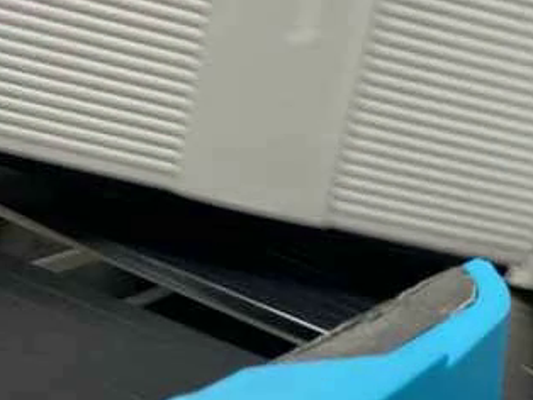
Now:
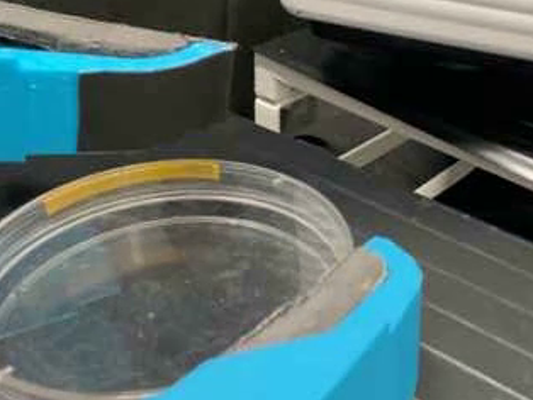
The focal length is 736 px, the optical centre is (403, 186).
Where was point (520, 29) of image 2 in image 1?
[117, 162]
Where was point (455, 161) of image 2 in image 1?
[77, 252]
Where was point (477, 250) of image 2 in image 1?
[59, 293]
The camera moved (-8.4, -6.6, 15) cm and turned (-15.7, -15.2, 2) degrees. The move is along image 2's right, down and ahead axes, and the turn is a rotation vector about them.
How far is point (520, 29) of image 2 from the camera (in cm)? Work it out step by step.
Same point in image 1: (117, 162)
Lens distortion: small
Without the rotation = (117, 162) rotated by (15.7, 15.2, -2) degrees = (314, -33)
Disparity in x = 314 - 520 = -206 px
Pixels from centre = 314 - 403 = -89 px
Depth = (focal length * move right - pixels from centre * move ahead) / disparity = (736 * (-8.4) - (-89) * 15) / (-206) = (-6182.4 - (-1335)) / (-206) = -4847.4 / (-206) = 23.5 cm
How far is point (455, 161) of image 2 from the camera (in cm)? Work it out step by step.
Same point in image 1: (77, 252)
Lens distortion: small
Without the rotation = (77, 252) rotated by (15.7, 15.2, -2) degrees = (288, 58)
Disparity in x = 288 - 455 = -167 px
Pixels from centre = 288 - 403 = -115 px
Depth = (focal length * move right - pixels from centre * move ahead) / disparity = (736 * (-8.4) - (-115) * 15) / (-167) = (-6182.4 - (-1725)) / (-167) = -4457.4 / (-167) = 26.7 cm
